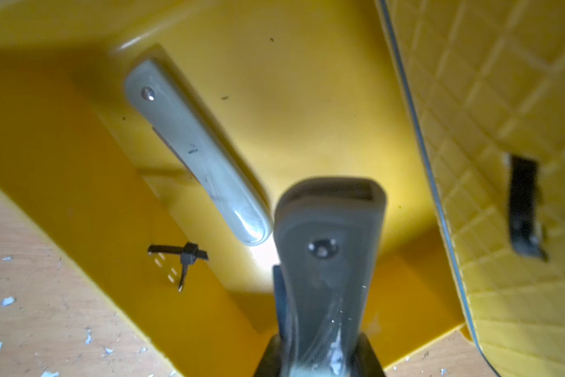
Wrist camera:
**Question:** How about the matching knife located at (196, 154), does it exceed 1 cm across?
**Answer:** yes

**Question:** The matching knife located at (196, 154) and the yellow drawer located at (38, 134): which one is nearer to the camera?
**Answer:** the yellow drawer

